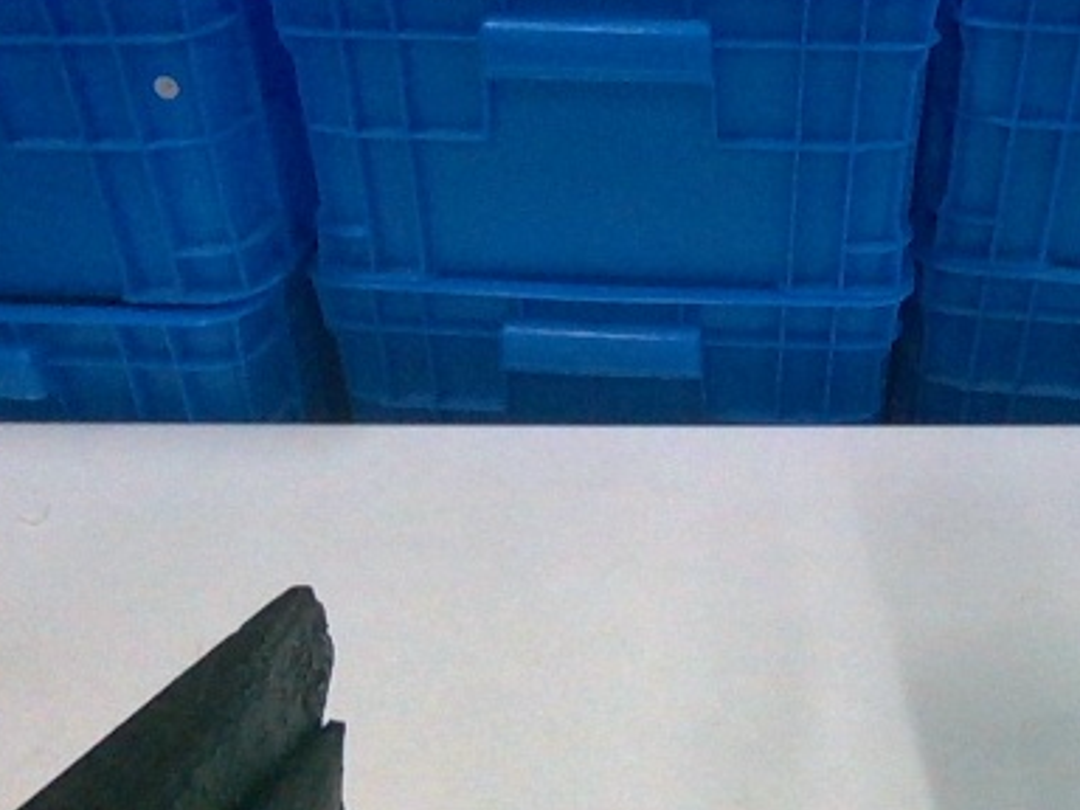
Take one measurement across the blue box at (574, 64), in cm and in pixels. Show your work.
Physical size ≈ 28.9 cm
Edges: (296, 56), (920, 74)
Size in the image = √((920 - 296)² + (74 - 56)²) = 624 px
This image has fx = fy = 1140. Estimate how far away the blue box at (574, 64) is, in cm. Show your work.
Distance = focal length × physical size / size in the image = 1140 × 28.9 / 624 = 52.8 cm
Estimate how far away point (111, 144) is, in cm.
51.1
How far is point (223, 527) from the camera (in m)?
0.501
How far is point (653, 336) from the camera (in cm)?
58.1
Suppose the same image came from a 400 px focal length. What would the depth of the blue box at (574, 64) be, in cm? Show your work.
Distance = focal length × physical size / size in the image = 400 × 28.9 / 624 = 18.5 cm
